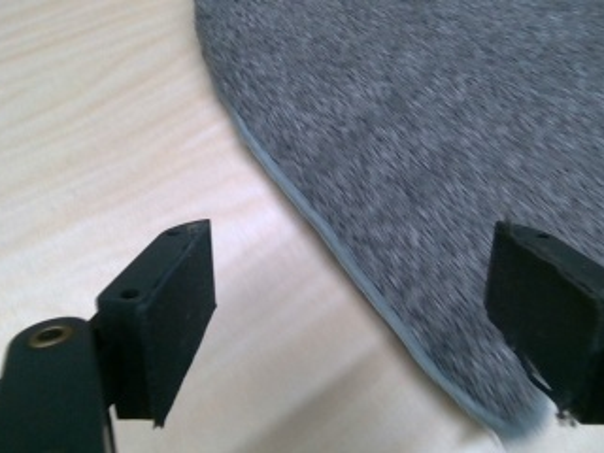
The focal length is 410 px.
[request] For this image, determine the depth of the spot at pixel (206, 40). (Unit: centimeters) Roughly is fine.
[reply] 24 centimeters
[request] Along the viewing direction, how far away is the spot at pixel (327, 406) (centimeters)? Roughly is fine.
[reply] 15 centimeters
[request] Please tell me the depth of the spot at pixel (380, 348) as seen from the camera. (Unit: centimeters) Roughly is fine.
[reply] 16 centimeters
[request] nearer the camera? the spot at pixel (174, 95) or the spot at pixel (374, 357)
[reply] The spot at pixel (374, 357)
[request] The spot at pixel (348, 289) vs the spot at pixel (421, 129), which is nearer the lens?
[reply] The spot at pixel (348, 289)
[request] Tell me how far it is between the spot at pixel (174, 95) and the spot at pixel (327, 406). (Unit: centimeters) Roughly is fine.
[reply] 17 centimeters
